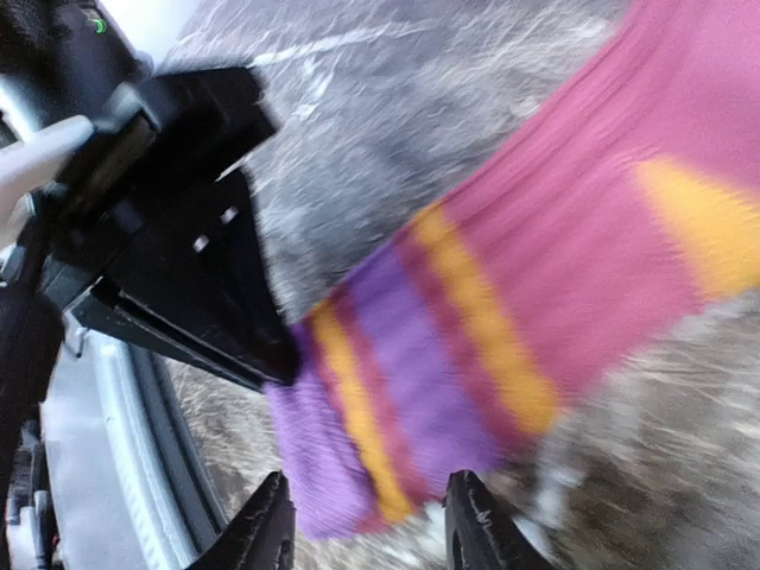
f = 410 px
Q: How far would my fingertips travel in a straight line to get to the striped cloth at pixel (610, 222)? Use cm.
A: 9.3 cm.
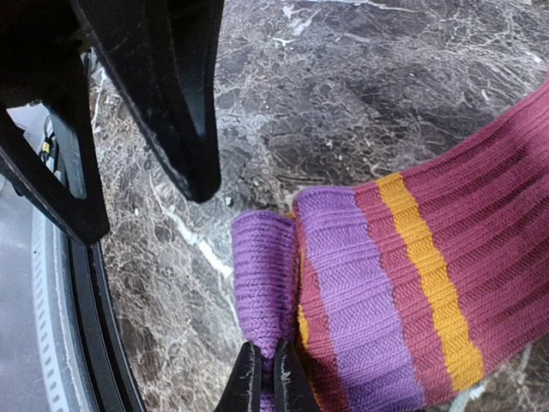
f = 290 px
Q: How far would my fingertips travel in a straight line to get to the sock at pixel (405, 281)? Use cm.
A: 5.3 cm.
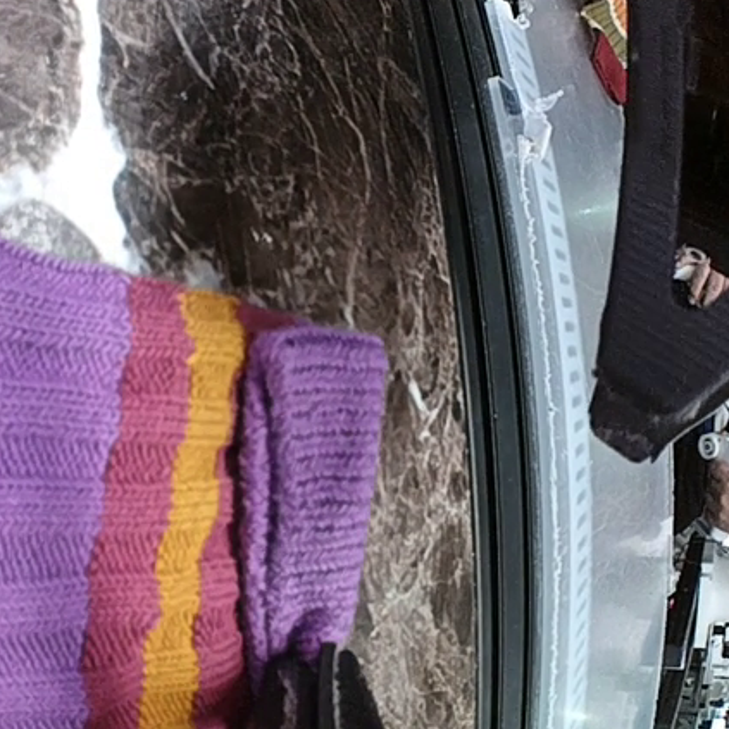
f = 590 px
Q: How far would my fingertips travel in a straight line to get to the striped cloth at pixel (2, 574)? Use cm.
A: 5.8 cm.
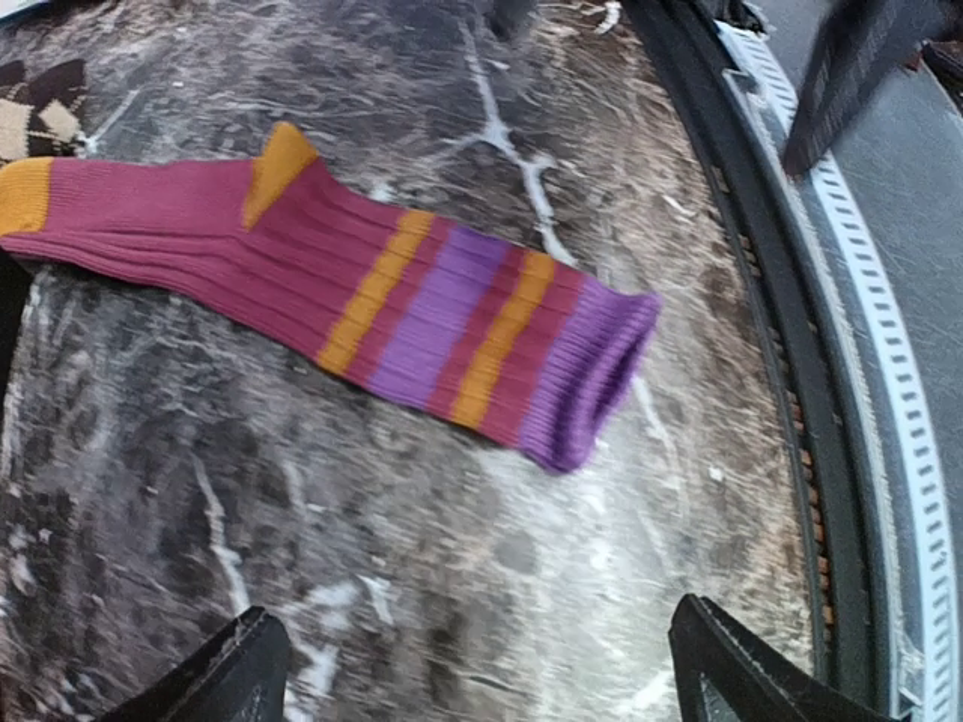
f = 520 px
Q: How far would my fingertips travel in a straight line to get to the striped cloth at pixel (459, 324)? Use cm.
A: 12.0 cm.
